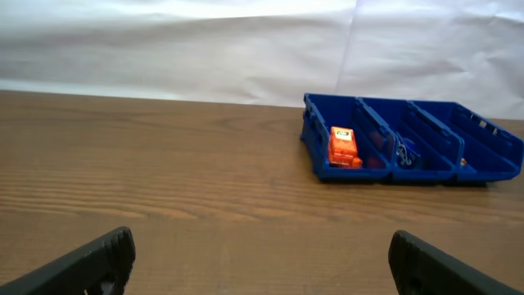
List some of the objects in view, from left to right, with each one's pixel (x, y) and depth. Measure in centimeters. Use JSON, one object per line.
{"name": "small orange object", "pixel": [342, 146], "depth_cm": 40.5}
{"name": "blue plastic storage bin", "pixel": [375, 140], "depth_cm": 39.9}
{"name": "blue plastic storage bin", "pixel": [440, 150], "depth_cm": 40.1}
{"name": "blue plastic storage bin", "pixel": [491, 153], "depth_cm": 41.7}

